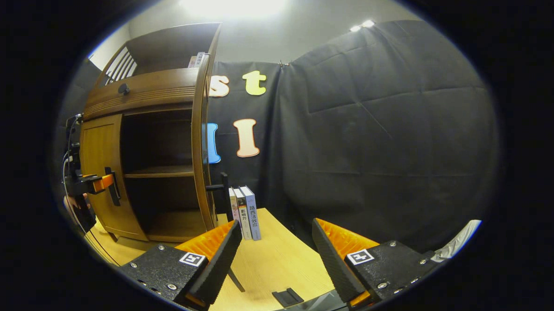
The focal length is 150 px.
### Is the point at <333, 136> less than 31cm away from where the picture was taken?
no

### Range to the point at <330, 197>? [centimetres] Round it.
approximately 71cm

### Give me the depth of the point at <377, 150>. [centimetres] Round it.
approximately 54cm

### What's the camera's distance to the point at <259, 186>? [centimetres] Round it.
approximately 124cm

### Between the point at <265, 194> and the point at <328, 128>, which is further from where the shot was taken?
the point at <265, 194>

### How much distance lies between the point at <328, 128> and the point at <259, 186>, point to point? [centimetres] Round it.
approximately 79cm

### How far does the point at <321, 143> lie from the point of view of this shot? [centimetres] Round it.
approximately 80cm

